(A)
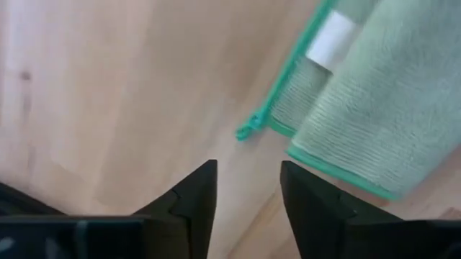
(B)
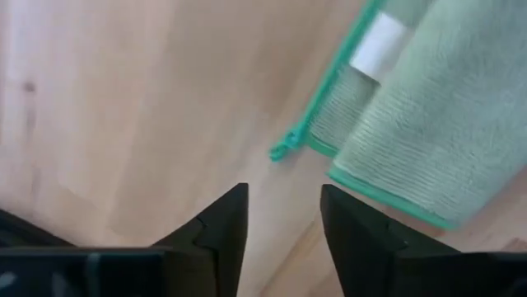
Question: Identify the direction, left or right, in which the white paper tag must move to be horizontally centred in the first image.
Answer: left

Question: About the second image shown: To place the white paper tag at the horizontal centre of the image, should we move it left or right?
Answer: left

